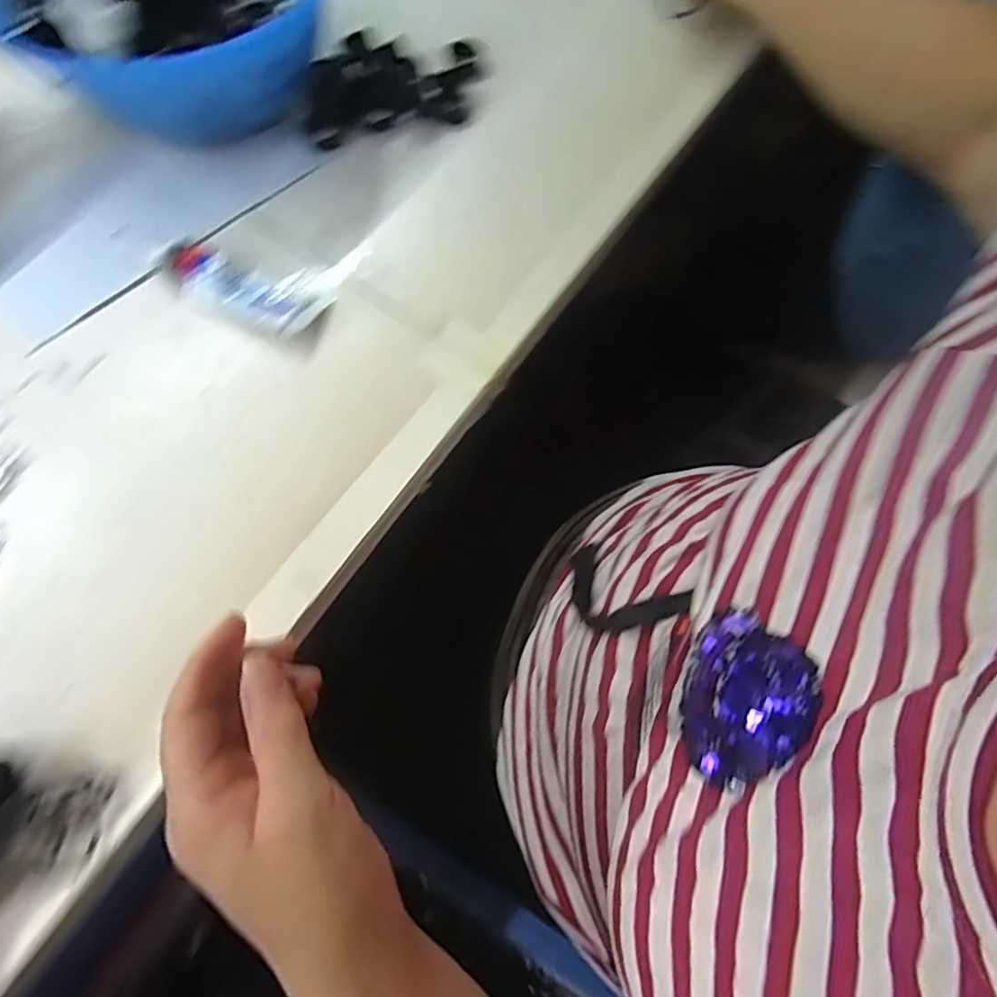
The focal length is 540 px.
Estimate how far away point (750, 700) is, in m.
0.23
